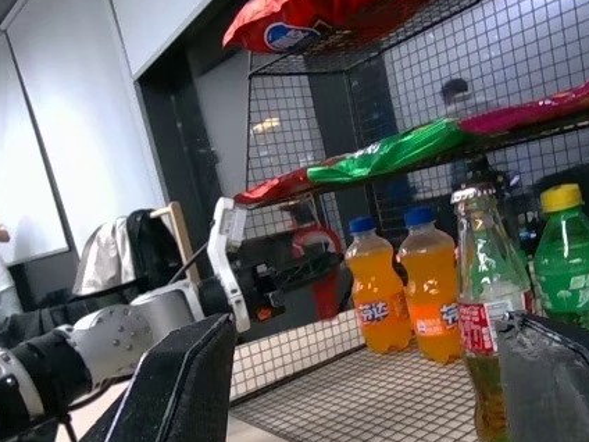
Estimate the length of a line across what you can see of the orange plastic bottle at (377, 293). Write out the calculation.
True span ≈ 15.8 cm
Endpoints: (363, 217), (389, 350)
Span in the image = √((389 − 363)² + (350 − 217)²) = 136 px
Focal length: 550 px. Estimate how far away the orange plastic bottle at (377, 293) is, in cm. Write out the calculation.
Distance from the camera = focal length × true span ÷ span in the image = 550 × 15.8 ÷ 136 = 63.9 cm
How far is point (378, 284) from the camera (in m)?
0.614
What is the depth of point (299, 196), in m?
0.493
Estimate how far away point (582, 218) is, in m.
0.410
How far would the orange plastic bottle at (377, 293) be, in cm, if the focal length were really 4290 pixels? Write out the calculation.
Distance from the camera = focal length × true span ÷ span in the image = 4290 × 15.8 ÷ 136 = 498.4 cm
